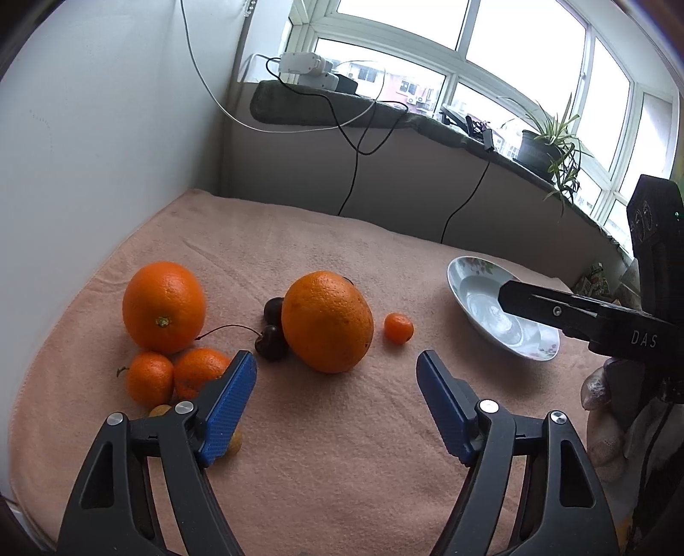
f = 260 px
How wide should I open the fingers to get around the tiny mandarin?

2.8 cm.

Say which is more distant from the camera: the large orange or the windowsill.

The windowsill.

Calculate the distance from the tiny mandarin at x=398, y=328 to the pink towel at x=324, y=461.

12.7 cm.

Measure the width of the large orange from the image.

6.9 cm.

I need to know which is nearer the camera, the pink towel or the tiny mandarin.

The pink towel.

